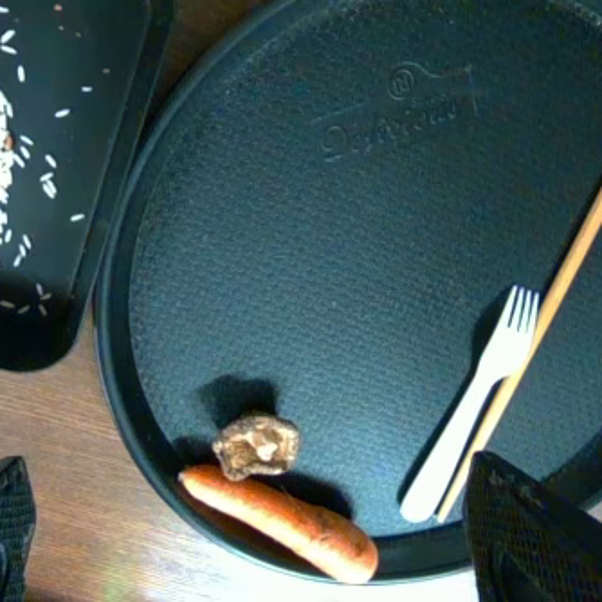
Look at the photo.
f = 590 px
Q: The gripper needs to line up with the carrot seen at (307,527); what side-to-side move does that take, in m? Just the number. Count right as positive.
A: 0.031
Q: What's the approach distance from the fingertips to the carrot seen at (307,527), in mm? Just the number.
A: 166
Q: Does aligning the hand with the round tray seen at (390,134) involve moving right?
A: Yep.
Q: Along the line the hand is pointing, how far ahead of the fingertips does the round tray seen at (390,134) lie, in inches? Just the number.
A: 8.8
